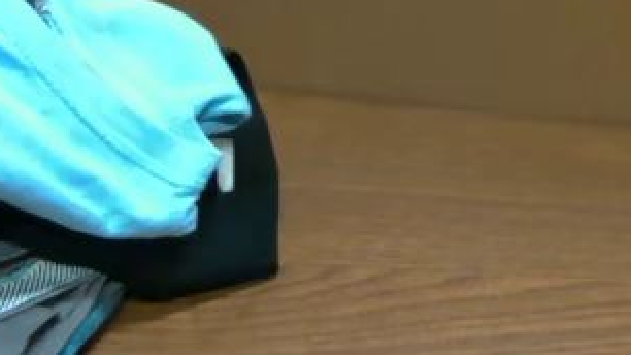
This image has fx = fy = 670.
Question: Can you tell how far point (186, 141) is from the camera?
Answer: I'd say 34 cm.

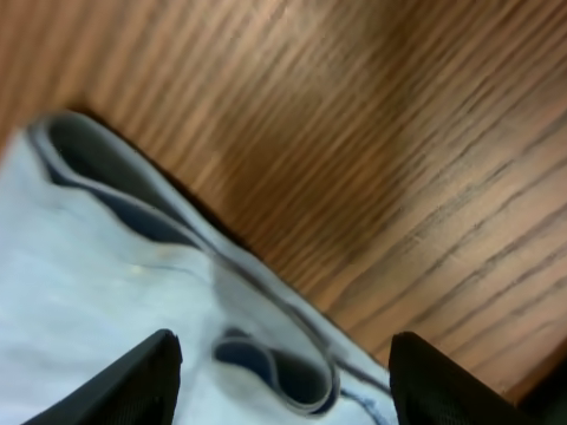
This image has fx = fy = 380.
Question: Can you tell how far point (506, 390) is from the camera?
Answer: I'd say 13 cm.

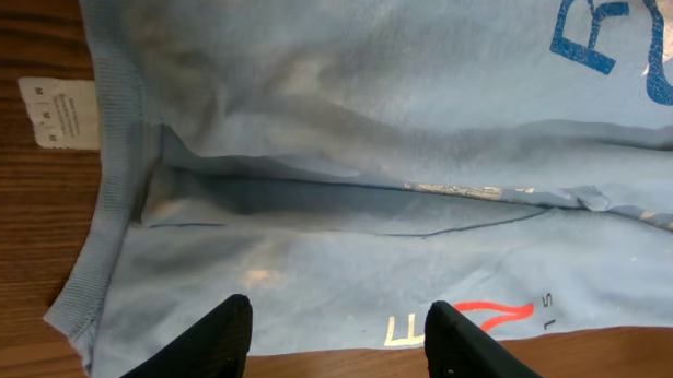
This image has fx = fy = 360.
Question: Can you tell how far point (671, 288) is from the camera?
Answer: I'd say 27 cm.

